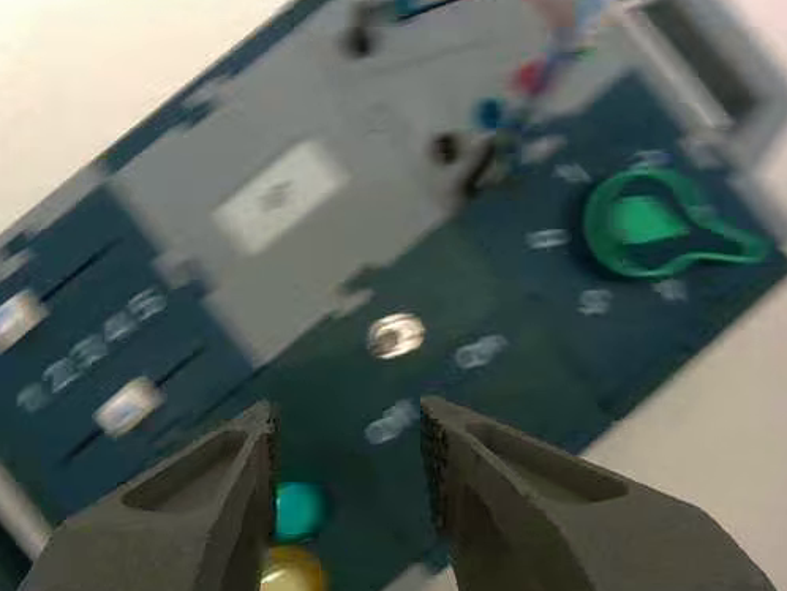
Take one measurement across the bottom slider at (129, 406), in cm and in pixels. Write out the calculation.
Actual span ≈ 2.6 cm
Edge pixels: (102, 429), (153, 386)
Span in pixels = √((153 - 102)² + (429 - 386)²) = 67 px
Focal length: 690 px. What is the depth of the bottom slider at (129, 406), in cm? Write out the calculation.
Distance = focal length · actual span / span in pixels = 690 · 2.6 / 67 = 26.8 cm
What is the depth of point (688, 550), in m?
0.075
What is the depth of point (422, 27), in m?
0.282
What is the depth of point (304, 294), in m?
0.279
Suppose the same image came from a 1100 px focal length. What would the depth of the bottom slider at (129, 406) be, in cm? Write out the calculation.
Distance = focal length · actual span / span in pixels = 1100 · 2.6 / 67 = 42.7 cm
